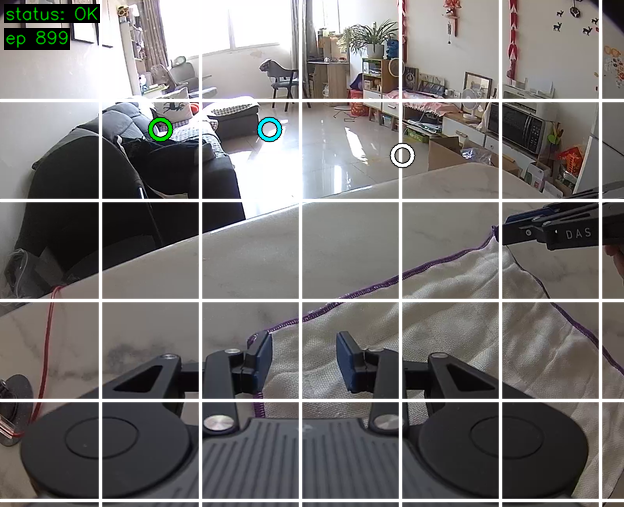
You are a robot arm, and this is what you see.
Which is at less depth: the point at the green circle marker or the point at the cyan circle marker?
the point at the green circle marker
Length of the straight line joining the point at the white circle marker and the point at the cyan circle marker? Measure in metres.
approx. 1.57 meters
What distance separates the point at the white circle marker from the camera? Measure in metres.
approx. 2.29 meters
